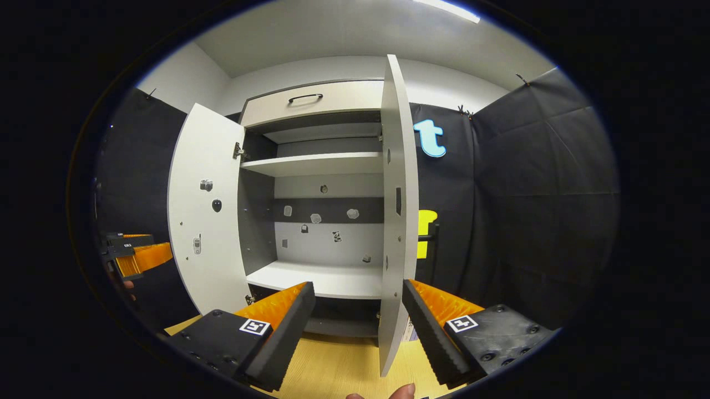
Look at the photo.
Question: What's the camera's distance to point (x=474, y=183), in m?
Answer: 0.92 m

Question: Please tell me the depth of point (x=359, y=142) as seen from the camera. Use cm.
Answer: 68 cm

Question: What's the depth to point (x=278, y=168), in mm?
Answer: 532 mm

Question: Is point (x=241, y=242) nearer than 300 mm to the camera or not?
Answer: Nope

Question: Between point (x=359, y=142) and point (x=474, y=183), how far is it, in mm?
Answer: 768 mm

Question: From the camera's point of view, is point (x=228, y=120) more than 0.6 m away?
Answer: Nope

